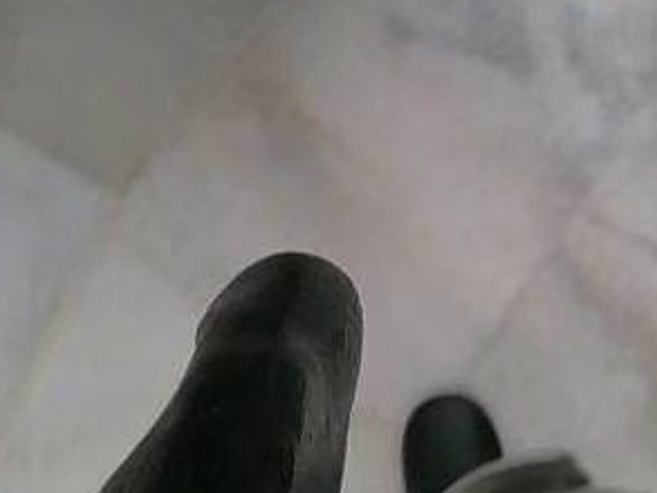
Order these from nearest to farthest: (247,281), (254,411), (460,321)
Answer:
(254,411), (247,281), (460,321)

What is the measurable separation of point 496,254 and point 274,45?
0.682 feet

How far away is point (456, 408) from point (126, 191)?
0.857 feet

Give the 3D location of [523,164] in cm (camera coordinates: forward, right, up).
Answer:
(60.1, 13.4, 5.6)

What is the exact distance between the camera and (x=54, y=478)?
0.597m

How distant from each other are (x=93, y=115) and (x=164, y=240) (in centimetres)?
9.9

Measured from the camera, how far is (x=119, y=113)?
626 mm

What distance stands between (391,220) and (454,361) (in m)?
0.103

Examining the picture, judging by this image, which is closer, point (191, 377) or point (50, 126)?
point (191, 377)

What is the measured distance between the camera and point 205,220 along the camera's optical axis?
0.610 m

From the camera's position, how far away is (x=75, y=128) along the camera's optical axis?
2.057 ft

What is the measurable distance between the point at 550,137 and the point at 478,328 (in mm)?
141

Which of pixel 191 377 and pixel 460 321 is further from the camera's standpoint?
pixel 460 321

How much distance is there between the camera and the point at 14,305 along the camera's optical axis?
2.016 feet

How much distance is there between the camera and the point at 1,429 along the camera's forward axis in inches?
23.81

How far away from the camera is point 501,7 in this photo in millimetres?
616

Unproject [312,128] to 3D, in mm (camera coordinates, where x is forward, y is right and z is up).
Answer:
(613, -9, 79)

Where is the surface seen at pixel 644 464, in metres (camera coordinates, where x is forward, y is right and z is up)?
(0.567, 0.209, -0.145)

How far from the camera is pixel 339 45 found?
0.620 meters

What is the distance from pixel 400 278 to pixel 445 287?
3.1 centimetres

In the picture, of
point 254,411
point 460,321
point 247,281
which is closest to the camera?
point 254,411

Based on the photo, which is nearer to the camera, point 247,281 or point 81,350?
point 247,281

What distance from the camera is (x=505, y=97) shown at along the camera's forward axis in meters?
0.608
